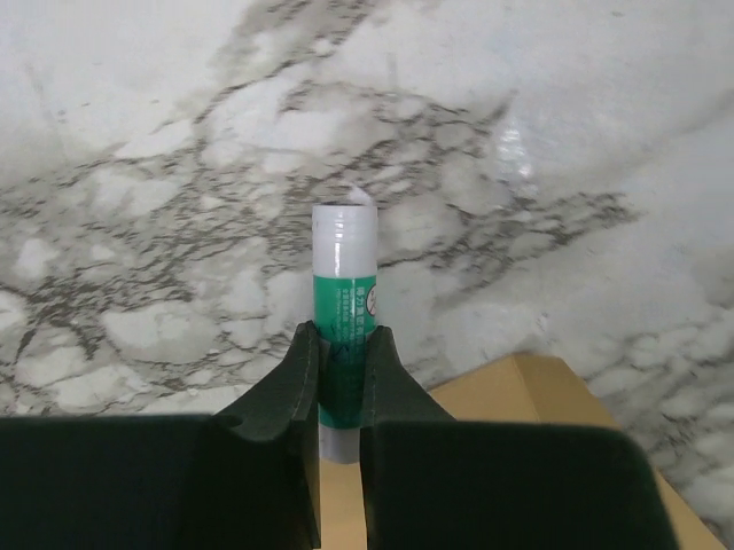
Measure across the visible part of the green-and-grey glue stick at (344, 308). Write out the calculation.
Real size ≈ 8.2 cm
Edges: (344, 205), (344, 462)
Size in the image = 462 - 205 = 257 px
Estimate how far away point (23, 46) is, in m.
0.14
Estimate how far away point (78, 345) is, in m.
0.16
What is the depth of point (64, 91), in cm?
14.1
